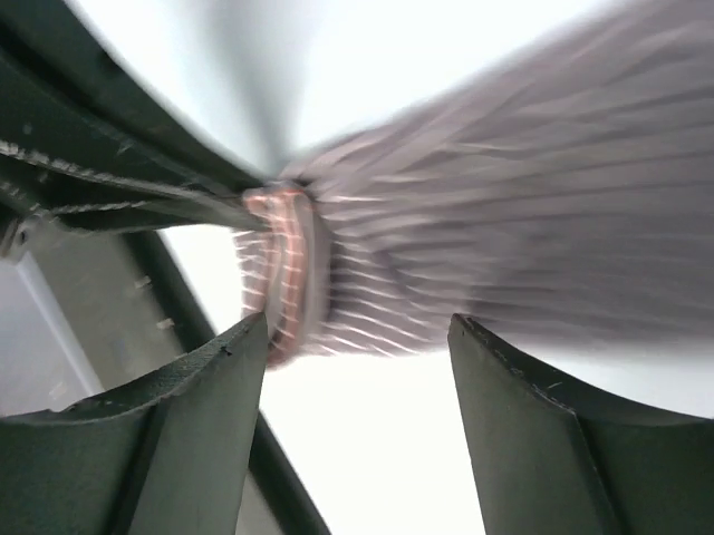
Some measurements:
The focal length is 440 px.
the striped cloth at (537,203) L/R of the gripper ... right
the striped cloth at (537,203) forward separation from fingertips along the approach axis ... 0.028 m
